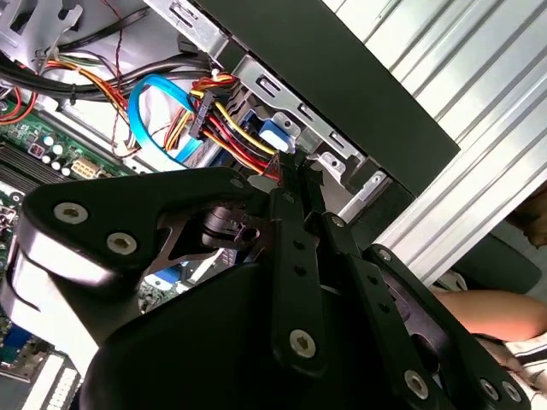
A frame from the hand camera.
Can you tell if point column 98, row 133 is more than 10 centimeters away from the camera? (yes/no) Yes
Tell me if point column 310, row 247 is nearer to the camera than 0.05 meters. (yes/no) No
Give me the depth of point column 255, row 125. 0.19 meters
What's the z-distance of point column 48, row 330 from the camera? 0.07 meters
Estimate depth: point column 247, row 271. 0.09 meters
